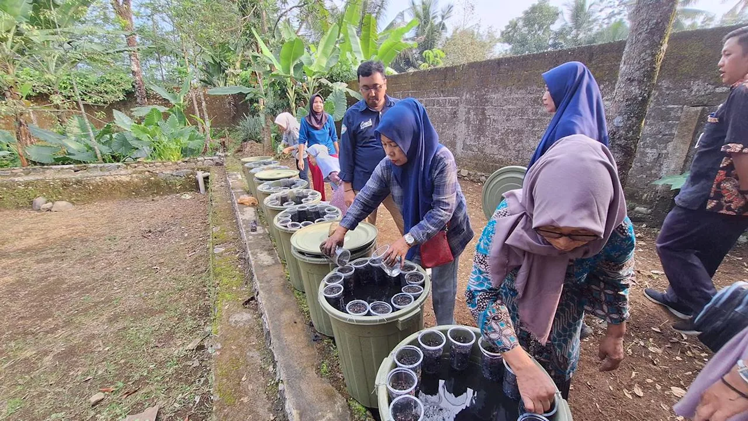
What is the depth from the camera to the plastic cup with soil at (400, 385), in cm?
115.9
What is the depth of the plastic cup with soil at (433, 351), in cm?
129.3
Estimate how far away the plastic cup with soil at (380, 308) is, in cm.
156.3
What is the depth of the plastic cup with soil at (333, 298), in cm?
165.5
